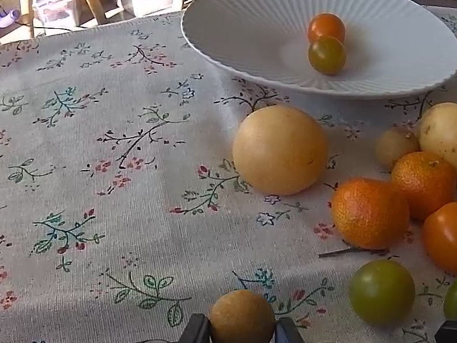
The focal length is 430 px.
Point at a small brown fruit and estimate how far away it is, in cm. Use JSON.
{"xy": [241, 323], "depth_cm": 14.7}
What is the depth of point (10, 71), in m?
0.32
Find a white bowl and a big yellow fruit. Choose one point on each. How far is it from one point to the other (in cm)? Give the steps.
White bowl: at (253, 23), depth ≈ 32.4 cm
Big yellow fruit: at (279, 149), depth ≈ 21.0 cm
Difference in the image plane ≈ 12.9 cm
Depth difference = 32.4 − 21.0 = 11.4 cm
Total distance = √(difference in the image plane² + depth difference²) = √(12.9² + 11.4²) = 17.2 cm
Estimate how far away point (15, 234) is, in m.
0.21
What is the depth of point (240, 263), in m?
0.20
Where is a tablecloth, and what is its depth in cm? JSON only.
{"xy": [69, 179], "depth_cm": 23.6}
